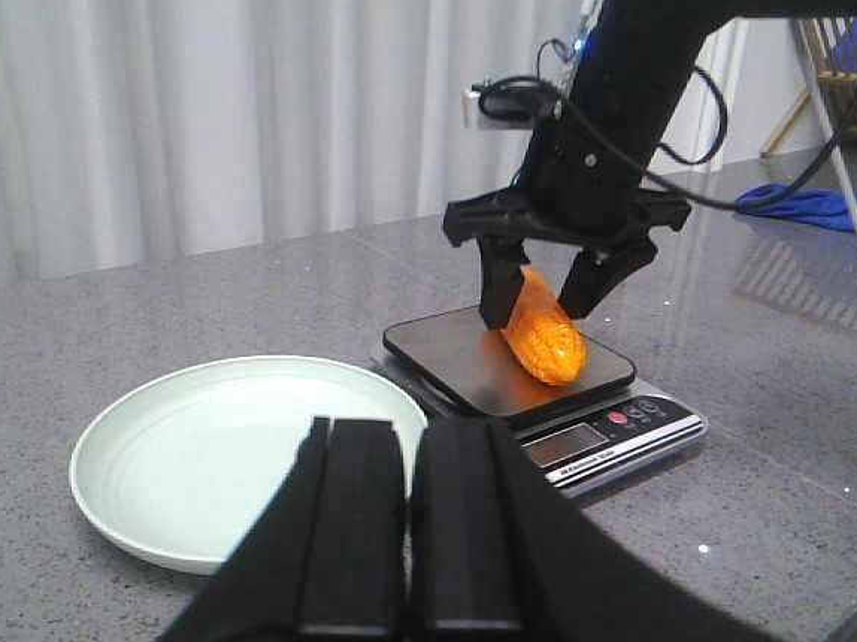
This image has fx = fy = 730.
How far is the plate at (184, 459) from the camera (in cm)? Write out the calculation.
Real size ≈ 19.5 cm
Edges: (88, 517), (395, 385)
Size in the image = √((395 - 88)² + (517 - 385)²) = 334 px
Depth = focal length × real size / size in the image = 730 × 19.5 / 334 = 42.6 cm
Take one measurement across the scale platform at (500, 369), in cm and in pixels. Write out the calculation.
Real size ≈ 20.1 cm
Edges: (415, 319), (656, 462)
Size in the image = √((656 - 415)² + (462 - 319)²) = 280 px
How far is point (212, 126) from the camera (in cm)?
75.5
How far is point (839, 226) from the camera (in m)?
0.94
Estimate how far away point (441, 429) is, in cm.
11.4
